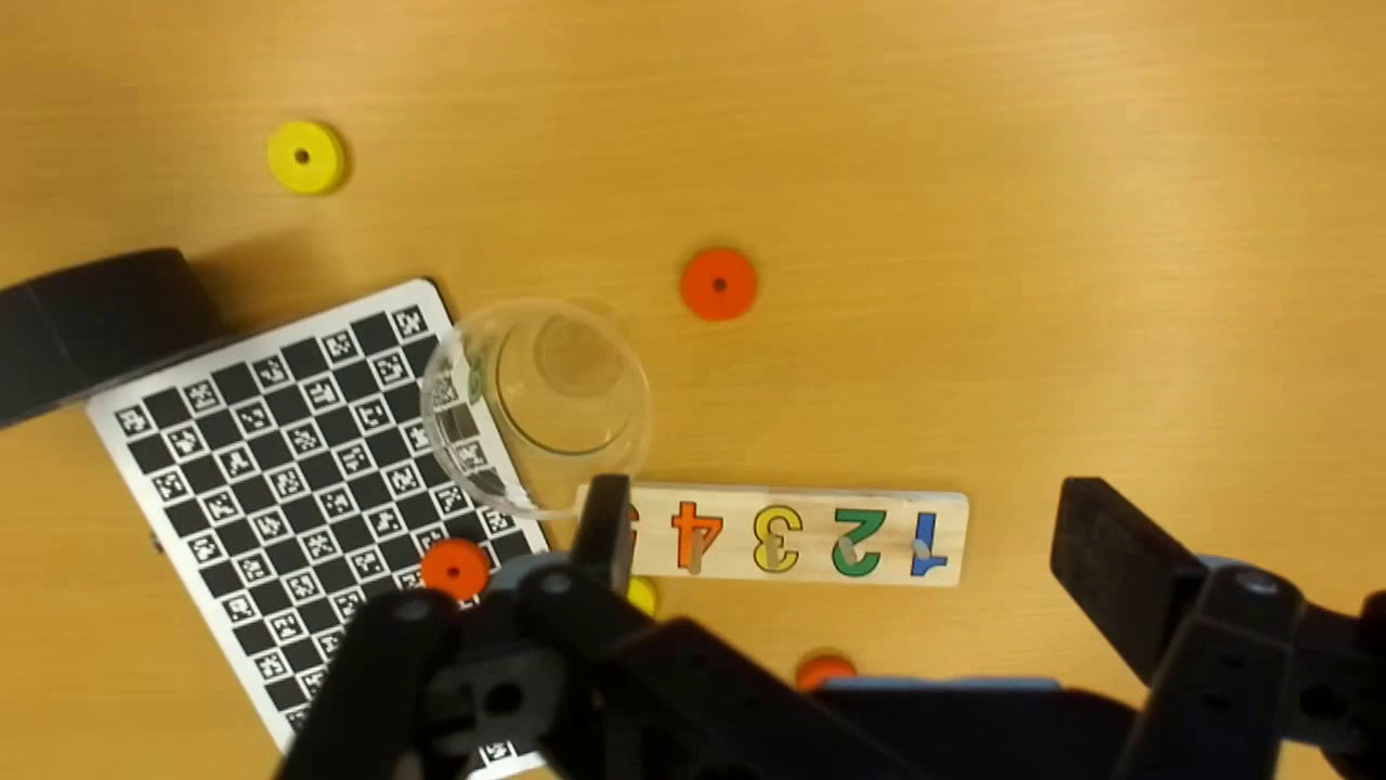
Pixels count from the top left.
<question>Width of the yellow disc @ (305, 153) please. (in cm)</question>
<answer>3.8 centimeters</answer>
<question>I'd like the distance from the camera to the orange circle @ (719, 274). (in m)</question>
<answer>0.407 meters</answer>
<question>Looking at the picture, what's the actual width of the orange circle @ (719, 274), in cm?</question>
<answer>3.8 centimeters</answer>
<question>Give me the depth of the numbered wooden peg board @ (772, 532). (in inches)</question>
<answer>17.4 inches</answer>
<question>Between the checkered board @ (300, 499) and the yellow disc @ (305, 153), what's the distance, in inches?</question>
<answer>7.3 inches</answer>
